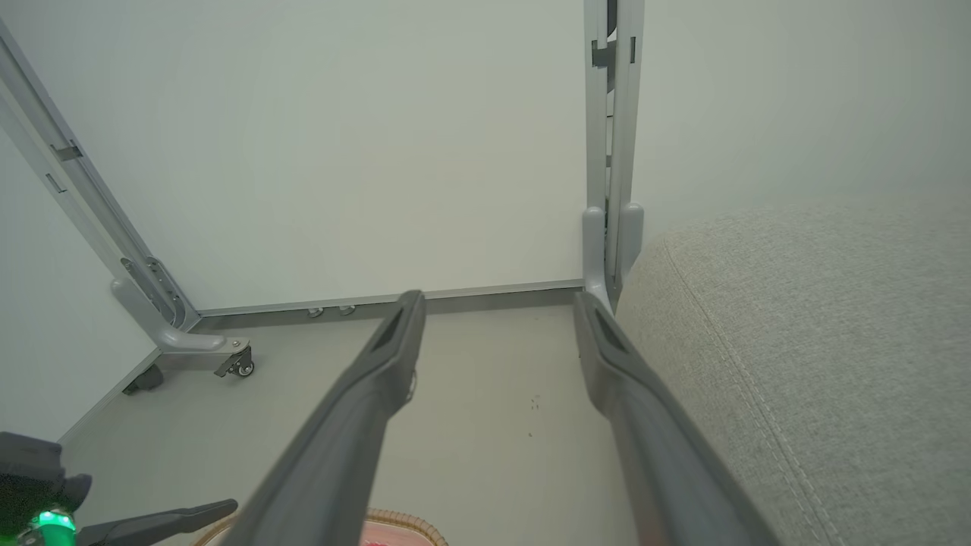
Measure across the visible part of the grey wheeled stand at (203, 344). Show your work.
Physical size: about 28.6 cm
Edges: (121, 303), (254, 370)
Apparent size = sqrt((254 - 121)^2 + (370 - 303)^2) = 149 px
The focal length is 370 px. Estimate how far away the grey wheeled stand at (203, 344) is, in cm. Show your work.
Depth = focal length * physical size / apparent size = 370 * 28.6 / 149 = 71.0 cm
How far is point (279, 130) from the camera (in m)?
0.644
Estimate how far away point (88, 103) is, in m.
0.632
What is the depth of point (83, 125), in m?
0.655
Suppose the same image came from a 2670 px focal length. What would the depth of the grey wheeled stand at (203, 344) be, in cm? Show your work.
Depth = focal length * physical size / apparent size = 2670 * 28.6 / 149 = 512.5 cm
